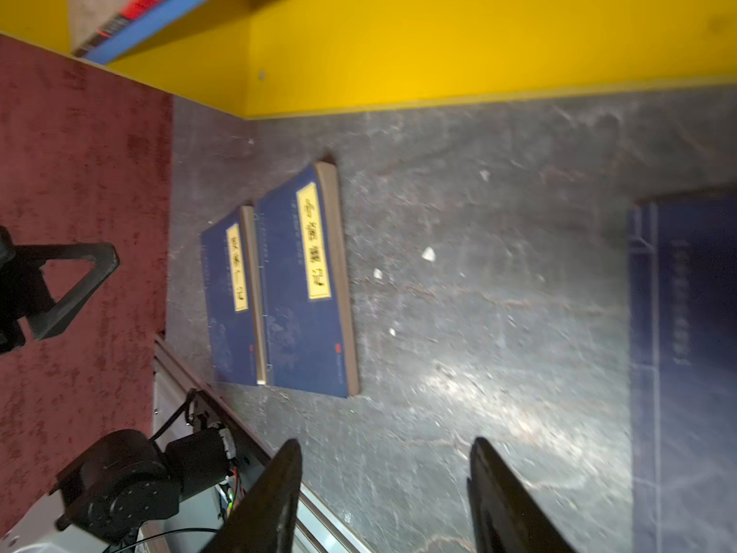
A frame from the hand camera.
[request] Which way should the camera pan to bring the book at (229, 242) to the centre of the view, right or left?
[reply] Left
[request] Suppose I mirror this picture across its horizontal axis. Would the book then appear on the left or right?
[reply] Left
